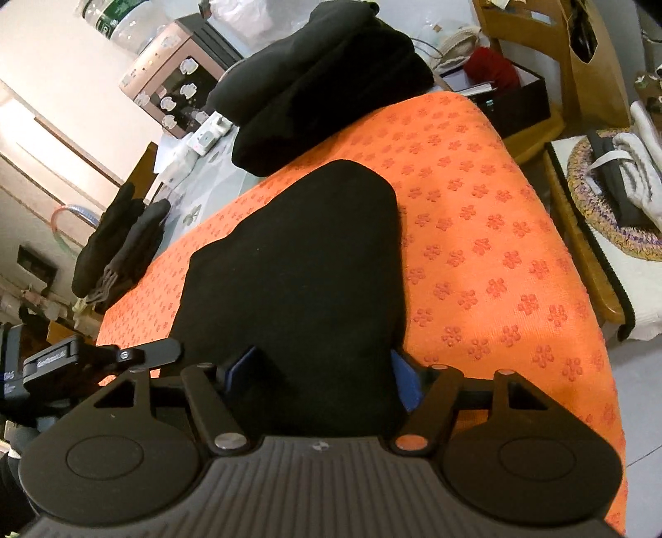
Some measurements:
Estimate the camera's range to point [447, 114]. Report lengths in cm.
Estimated at 24.0 cm.
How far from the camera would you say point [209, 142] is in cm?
Roughly 68.2 cm.
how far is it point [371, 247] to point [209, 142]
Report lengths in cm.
Looks like 68.0 cm.
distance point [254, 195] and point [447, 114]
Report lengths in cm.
I'd say 25.4 cm.
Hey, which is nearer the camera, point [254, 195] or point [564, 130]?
It's point [254, 195].
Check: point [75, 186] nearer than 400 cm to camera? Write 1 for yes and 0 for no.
1
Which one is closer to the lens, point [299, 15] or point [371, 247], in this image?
Point [371, 247] is closest.
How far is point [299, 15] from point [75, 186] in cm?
Roughly 277.4 cm.
